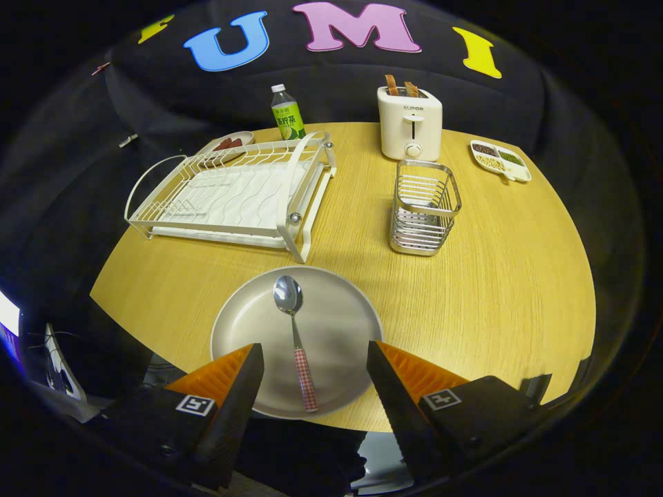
[request] I'd like the distance from the camera to the small dish located at (230, 143). Tell me briefly.
[reply] 59.6 centimeters from the camera.
[request] Seen from the camera, which is farther off, the round grey plate located at (337, 324) or the green-labelled bottle located at (286, 114)? Tell me briefly.
[reply] The green-labelled bottle is the more distant one.
[request] Please identify which of the wooden table located at (503, 290) and the white toaster located at (410, 123) is nearest the camera. Tell me briefly.
[reply] Going with the wooden table.
[request] Taking point (459, 346) as the reference, how far behind it is point (450, 238) in depth? Tell me briefly.
[reply] Looks like 8.8 centimeters.
[request] Given 12 centimeters, is the spoon located at (295, 335) nearer the camera than that? Answer yes or no.
[reply] No.
[request] What's the z-distance of point (363, 335) from the camera? Tell me briefly.
[reply] Roughly 21.9 centimeters from the viewpoint.
[request] camera to point (191, 351) distance pls
Tell me briefly.
[reply] The camera is 24.1 centimeters from point (191, 351).
[request] Point (133, 210) — depth? Tell me briefly.
[reply] Its depth is about 69.8 centimeters.
